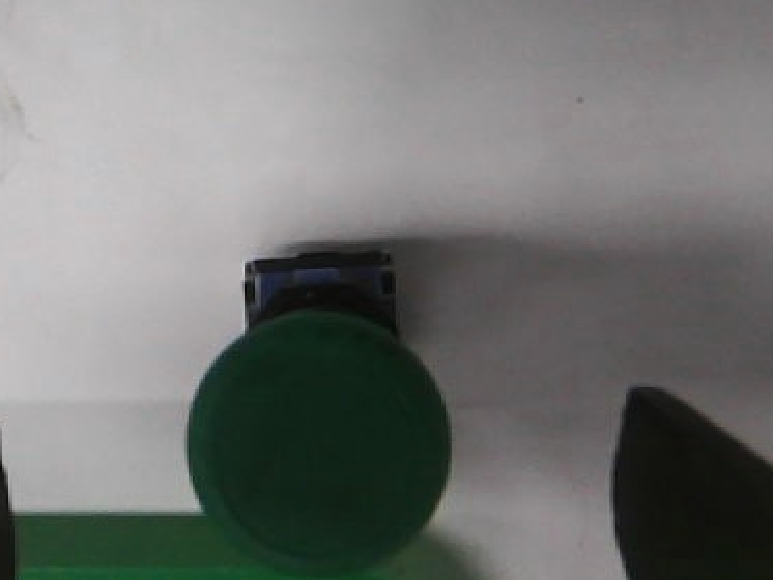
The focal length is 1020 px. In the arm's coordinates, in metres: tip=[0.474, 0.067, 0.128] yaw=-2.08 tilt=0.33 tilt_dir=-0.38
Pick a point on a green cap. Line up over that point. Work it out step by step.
Green cap: pixel (320, 438)
Spot straight below the gripper: (334, 418)
Offset right in the image ≈ -0.002 m
Offset up in the image ≈ -0.003 m
Image right, in the arm's axes = (cos(yaw), sin(yaw)) = (cos(-2.08), sin(-2.08)) = (-0.487, -0.873)
Image up, in the arm's axes = (-sin(yaw), cos(yaw)) = (0.873, -0.487)
Move = offset right × image right + offset up × image up = -0.002 × (-0.487, -0.873) + (-0.003) × (0.873, -0.487) = (-0.002, 0.003) m
Goal = tip + move = (0.474, 0.067) + (-0.002, 0.003) = (0.472, 0.070) m
Length of the move = √((-0.002)² + 0.003²) = 0.004 m
Lined up before the move (within 0.02 m)? 0.004 < 0.02, so yes
